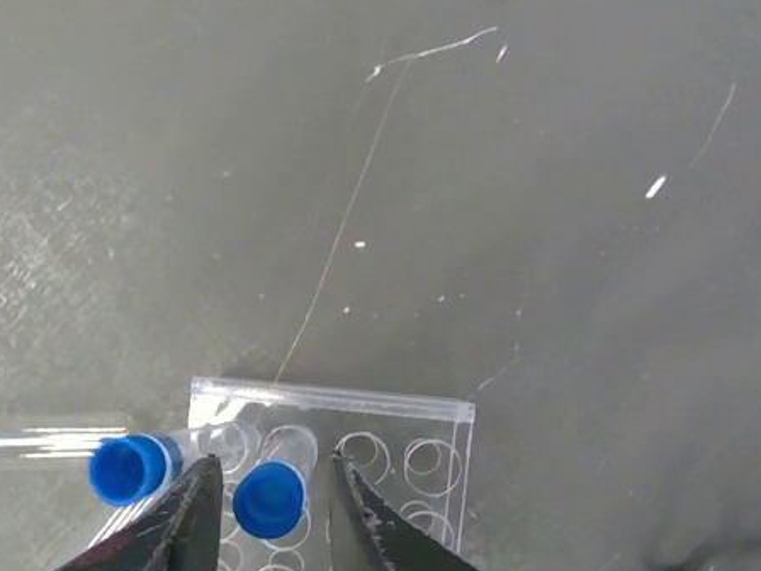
Operator: Tell me the distance from the viewpoint to the cap at column 267, row 502. [inches]
Robot: 5.7
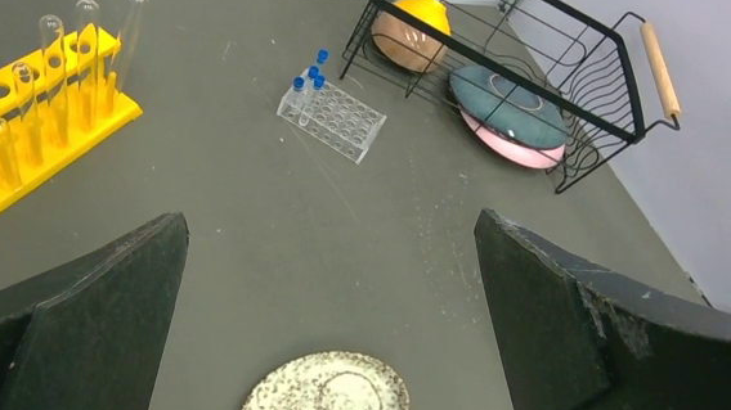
Operator: Tell me the distance from the viewpoint to the round speckled disc at column 328, row 409. [inches]
Robot: 19.2
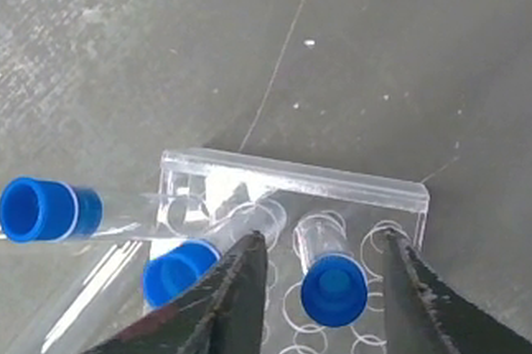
Operator: Tell me the distance from the viewpoint to the cap at column 335, row 282. [inches]
Robot: 4.9
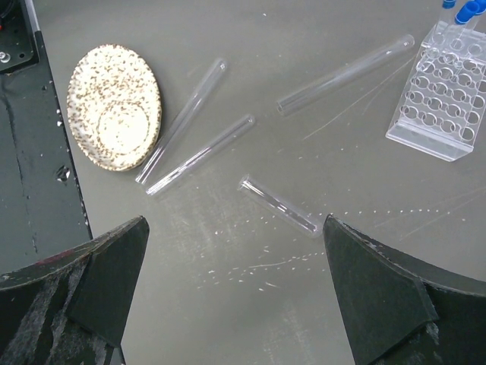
Operator: Tell me the distance from the viewpoint to the test tube at column 287, row 106. [inches]
Robot: 13.8
